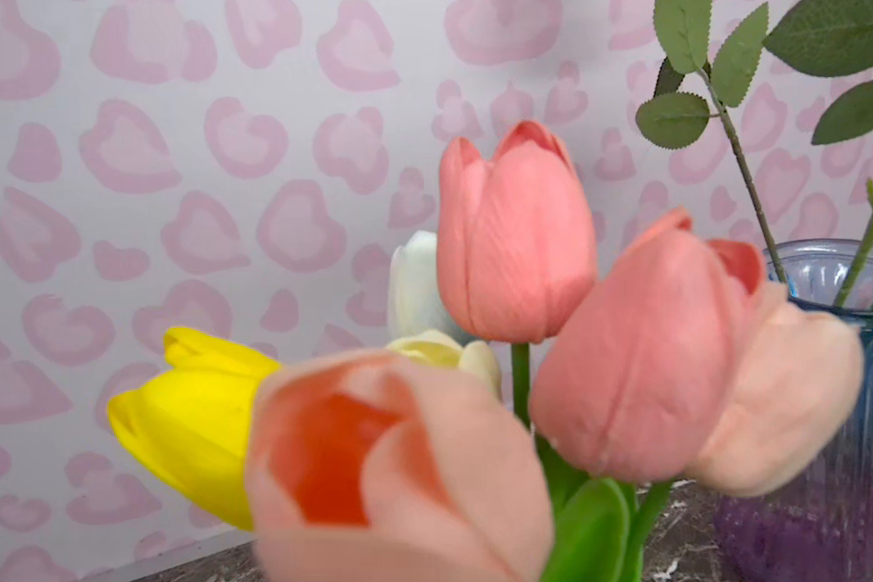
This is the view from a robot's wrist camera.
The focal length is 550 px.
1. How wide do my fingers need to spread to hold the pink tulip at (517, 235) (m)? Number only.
0.031
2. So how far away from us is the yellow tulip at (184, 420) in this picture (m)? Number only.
0.109
